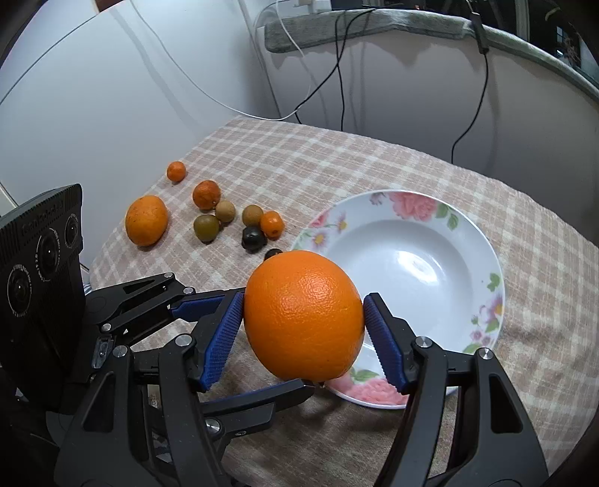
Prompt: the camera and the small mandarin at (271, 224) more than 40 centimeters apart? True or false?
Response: False

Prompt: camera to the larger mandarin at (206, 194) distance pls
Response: About 27.9 centimeters

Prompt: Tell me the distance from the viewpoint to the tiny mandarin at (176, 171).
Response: About 35.4 centimeters

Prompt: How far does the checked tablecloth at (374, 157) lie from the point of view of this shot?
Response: About 28.6 centimeters

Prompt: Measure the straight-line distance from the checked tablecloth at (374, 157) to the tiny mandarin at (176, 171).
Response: About 32.7 centimeters

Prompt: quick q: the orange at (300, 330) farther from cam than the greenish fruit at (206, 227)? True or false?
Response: False

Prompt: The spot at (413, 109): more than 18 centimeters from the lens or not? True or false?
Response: True

